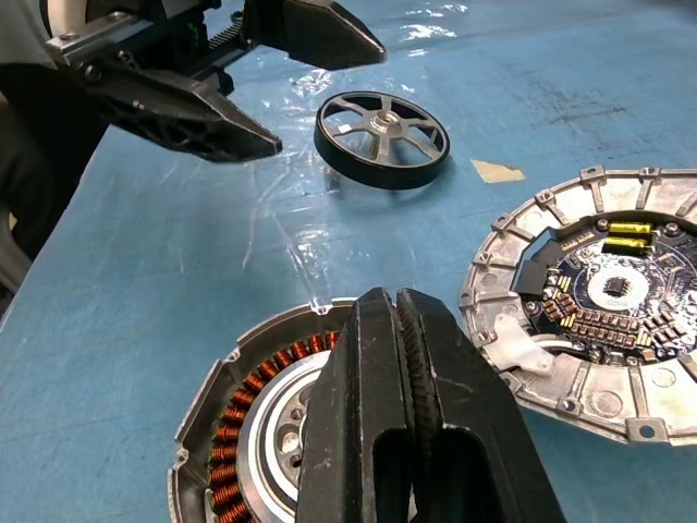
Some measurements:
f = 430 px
**Which of these is closer to the viewer: the spot at pixel (455, 60) or the spot at pixel (481, 203)? Tell me briefly.**
The spot at pixel (481, 203), it seems.

**What's the distance between the spot at pixel (557, 287) and the spot at pixel (276, 284) (inches)? Tell me briefly.**
Around 4.9 inches.

**Which one is deeper in the image, the spot at pixel (96, 247) or the spot at pixel (557, 287)? Tell me briefly.**
The farther one is the spot at pixel (96, 247).

**Is the spot at pixel (412, 119) located more distant from the camera compared to the spot at pixel (485, 51)?**
no

**Let me know the depth of the spot at pixel (276, 284). In inches, please. Tell me briefly.**
Maybe 8.3 inches.

